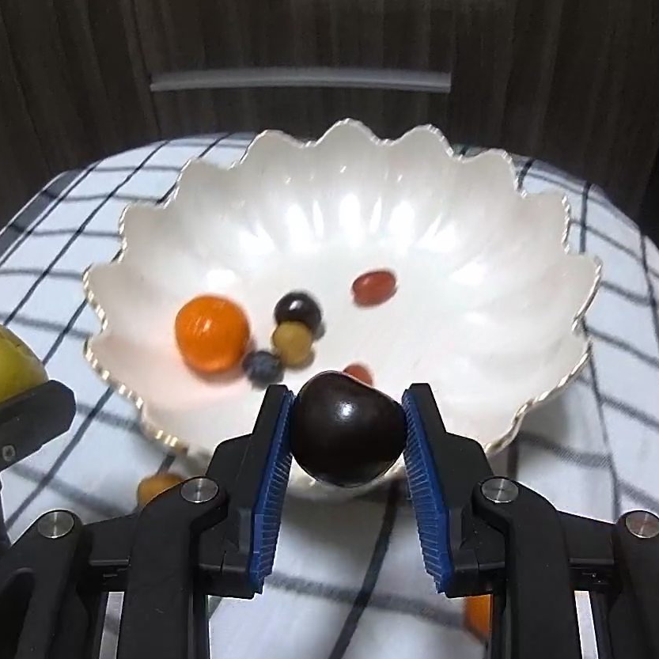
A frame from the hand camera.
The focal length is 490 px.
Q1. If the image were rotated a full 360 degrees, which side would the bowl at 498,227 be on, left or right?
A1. Right.

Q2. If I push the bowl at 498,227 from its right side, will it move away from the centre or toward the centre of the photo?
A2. Toward the centre.

